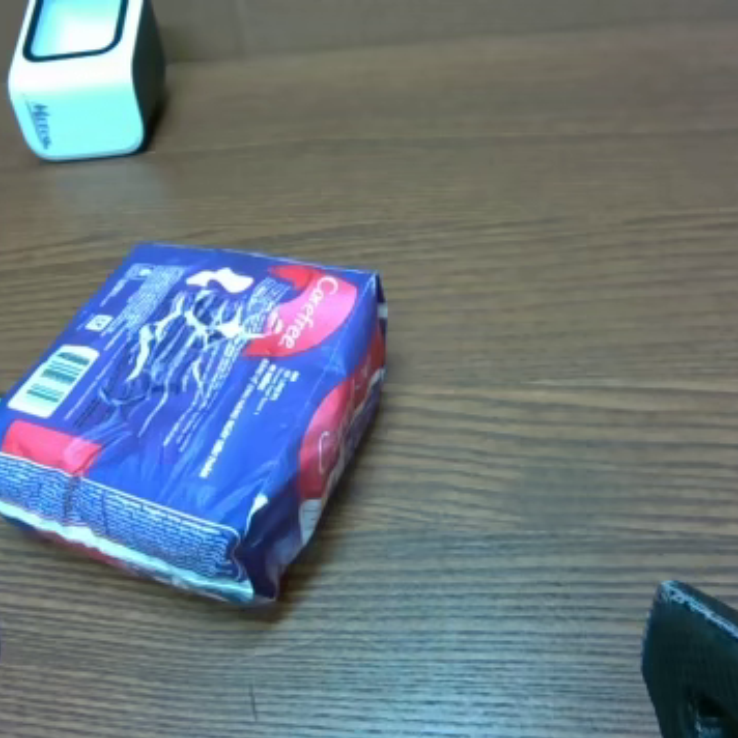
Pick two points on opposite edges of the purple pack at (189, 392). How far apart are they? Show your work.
True span ≈ 13.1 cm
Opposite edges: (103, 559), (260, 256)
Apparent span = sqrt((260 - 103)^2 + (559 - 256)^2) = 341 px
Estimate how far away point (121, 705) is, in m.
0.22
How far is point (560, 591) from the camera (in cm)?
22.5
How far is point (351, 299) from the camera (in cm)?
25.4
